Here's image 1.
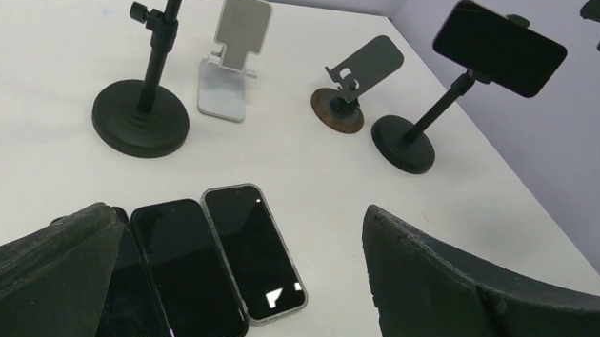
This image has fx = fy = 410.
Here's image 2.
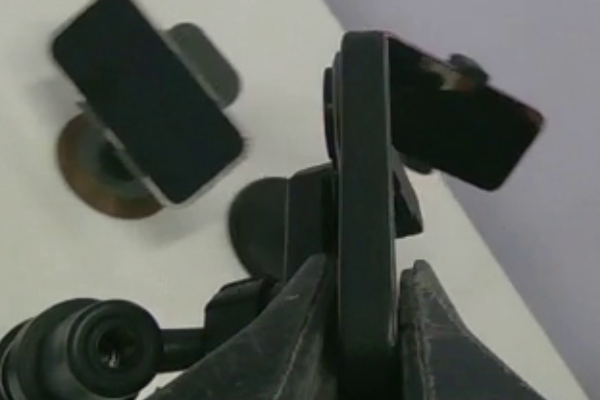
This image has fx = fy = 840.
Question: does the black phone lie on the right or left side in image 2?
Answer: left

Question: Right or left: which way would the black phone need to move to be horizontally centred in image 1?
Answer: left

